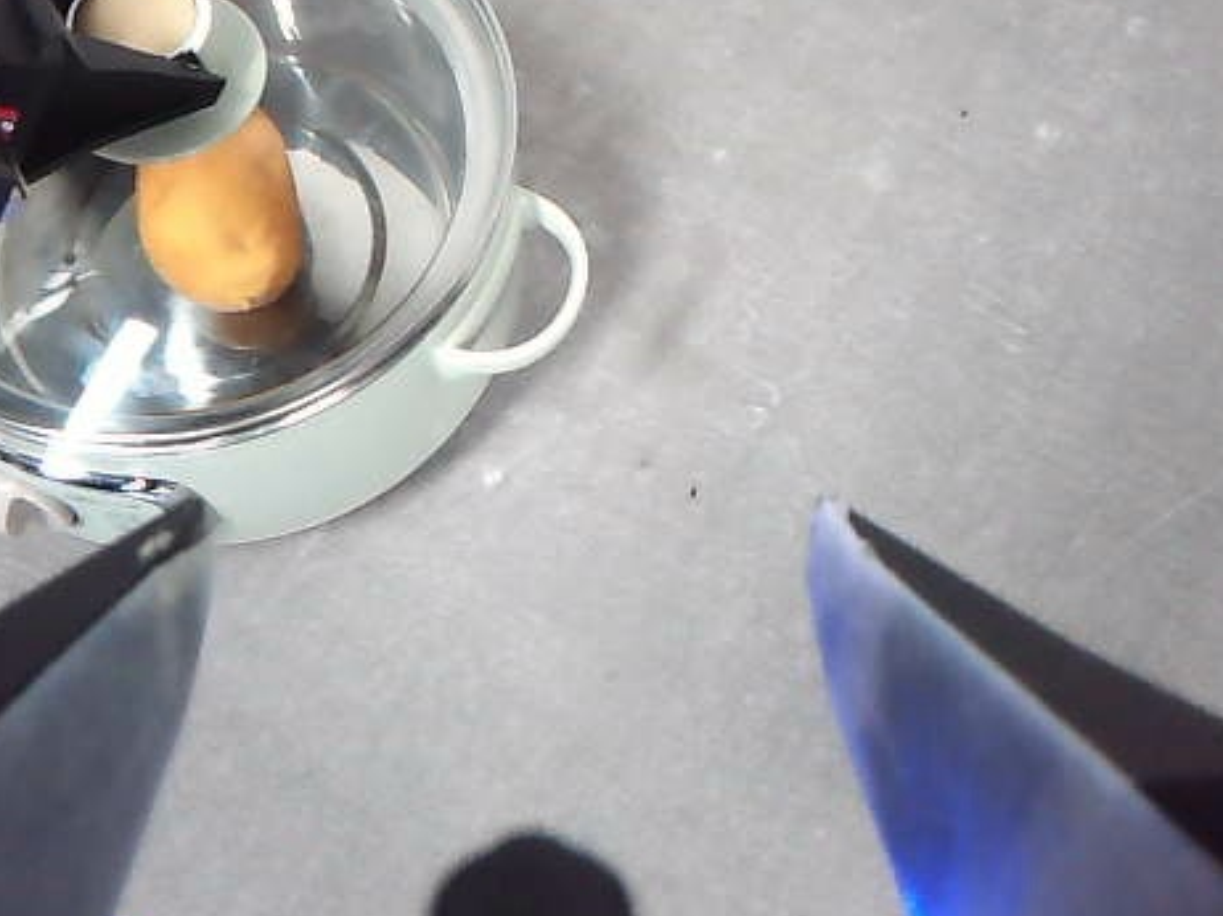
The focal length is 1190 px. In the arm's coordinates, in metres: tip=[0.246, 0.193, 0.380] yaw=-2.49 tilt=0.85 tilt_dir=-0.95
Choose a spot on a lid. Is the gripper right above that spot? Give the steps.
Lid: at (387, 38)
Going straight down, the gripper lands at: (459, 803)
Error right in the image: about -0.039 m
Error up in the image: about 0.270 m
Image right, in the arm's axes = (cos(yaw), sin(yaw)) = (cos(-2.49), sin(-2.49)) = (-0.795, -0.606)
Image up, in the arm's axes = (-sin(yaw), cos(yaw)) = (0.606, -0.795)
Move = error right * image right + error up * image up = -0.039 * (-0.795, -0.606) + 0.270 * (0.606, -0.795) = (0.195, -0.191) m
Target = tip + move = (0.246, 0.193) + (0.195, -0.191) = (0.441, 0.002) m
Length of the move = sqrt(0.195^2 + (-0.191)^2) = 0.273 m
Lined up (within 0.02 m)? 0.273 >= 0.02, so no
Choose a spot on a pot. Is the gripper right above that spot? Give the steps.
Pot: at (361, 448)
Going straight down, the gripper lands at: (459, 803)
Error right in the image: about -0.039 m
Error up in the image: about 0.107 m
Image right, in the arm's axes = (cos(yaw), sin(yaw)) = (cos(-2.49), sin(-2.49)) = (-0.795, -0.606)
Image up, in the arm's axes = (-sin(yaw), cos(yaw)) = (0.606, -0.795)
Move = error right * image right + error up * image up = -0.039 * (-0.795, -0.606) + 0.107 * (0.606, -0.795) = (0.096, -0.061) m
Target = tip + move = (0.246, 0.193) + (0.096, -0.061) = (0.342, 0.132) m
Length of the move = sqrt(0.096^2 + (-0.061)^2) = 0.114 m
Lined up (within 0.02 m)? 0.114 >= 0.02, so no
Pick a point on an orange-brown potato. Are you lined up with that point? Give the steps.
Orange-brown potato: at (223, 218)
Going straight down, the gripper lands at: (459, 803)
Error right in the image: about -0.096 m
Error up in the image: about 0.190 m
Image right, in the arm's axes = (cos(yaw), sin(yaw)) = (cos(-2.49), sin(-2.49)) = (-0.795, -0.606)
Image up, in the arm's axes = (-sin(yaw), cos(yaw)) = (0.606, -0.795)
Move = error right * image right + error up * image up = -0.096 * (-0.795, -0.606) + 0.190 * (0.606, -0.795) = (0.191, -0.093) m
Target = tip + move = (0.246, 0.193) + (0.191, -0.093) = (0.437, 0.100) m
Length of the move = sqrt(0.191^2 + (-0.093)^2) = 0.212 m
Lined up (within 0.02 m)? 0.212 >= 0.02, so no
